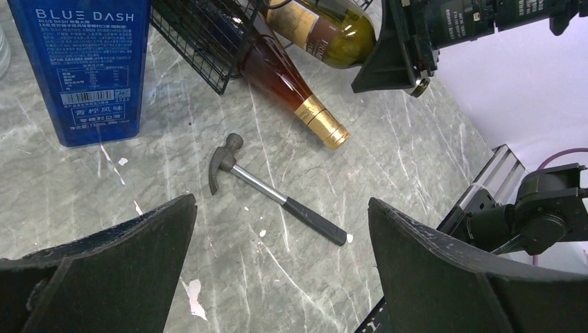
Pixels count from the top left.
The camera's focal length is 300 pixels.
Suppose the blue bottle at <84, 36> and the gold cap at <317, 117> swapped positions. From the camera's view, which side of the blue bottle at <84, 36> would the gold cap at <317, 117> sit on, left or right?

left

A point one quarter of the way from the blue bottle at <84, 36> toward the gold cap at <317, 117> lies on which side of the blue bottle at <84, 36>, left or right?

right

